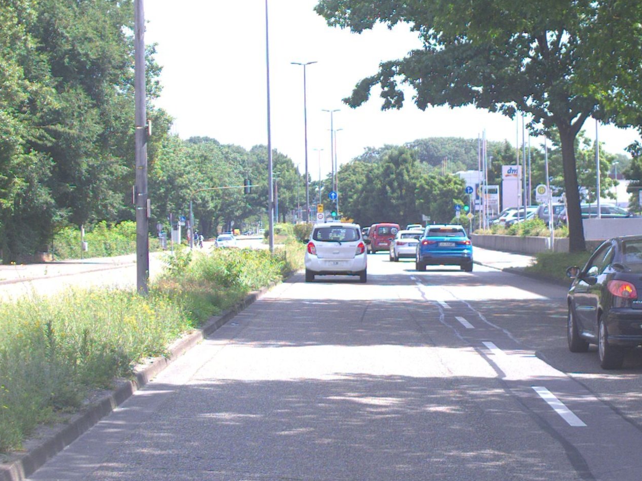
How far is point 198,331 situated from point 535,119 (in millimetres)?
29432

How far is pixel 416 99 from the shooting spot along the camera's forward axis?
49.6m

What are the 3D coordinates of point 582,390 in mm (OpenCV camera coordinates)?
(2543, 1453, 17015)

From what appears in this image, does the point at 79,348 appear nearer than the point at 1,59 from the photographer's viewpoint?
Yes

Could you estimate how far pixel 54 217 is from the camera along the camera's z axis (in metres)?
79.6

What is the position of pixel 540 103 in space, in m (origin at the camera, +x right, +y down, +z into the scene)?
(5.85, -3.64, 46.66)

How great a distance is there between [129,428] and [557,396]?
478cm

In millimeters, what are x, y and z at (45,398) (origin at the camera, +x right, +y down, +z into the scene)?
(-1986, 1130, 12595)

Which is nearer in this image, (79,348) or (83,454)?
(83,454)

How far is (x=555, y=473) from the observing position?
11287 millimetres

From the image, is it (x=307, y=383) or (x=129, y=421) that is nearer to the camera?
(x=129, y=421)

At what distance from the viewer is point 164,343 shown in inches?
690

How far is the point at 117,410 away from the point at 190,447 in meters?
1.44

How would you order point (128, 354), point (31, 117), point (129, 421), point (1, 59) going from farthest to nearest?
point (31, 117) > point (1, 59) > point (128, 354) > point (129, 421)

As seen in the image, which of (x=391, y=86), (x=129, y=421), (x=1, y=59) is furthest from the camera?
(x=1, y=59)

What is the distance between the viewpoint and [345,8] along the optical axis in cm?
4813

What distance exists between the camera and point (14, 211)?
74.8 metres

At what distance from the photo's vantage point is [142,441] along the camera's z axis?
1257 centimetres

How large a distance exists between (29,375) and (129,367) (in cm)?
223

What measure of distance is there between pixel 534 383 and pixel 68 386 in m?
6.26

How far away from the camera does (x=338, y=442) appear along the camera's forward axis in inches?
499

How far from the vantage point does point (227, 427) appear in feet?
44.2

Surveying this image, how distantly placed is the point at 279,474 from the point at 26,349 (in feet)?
15.8
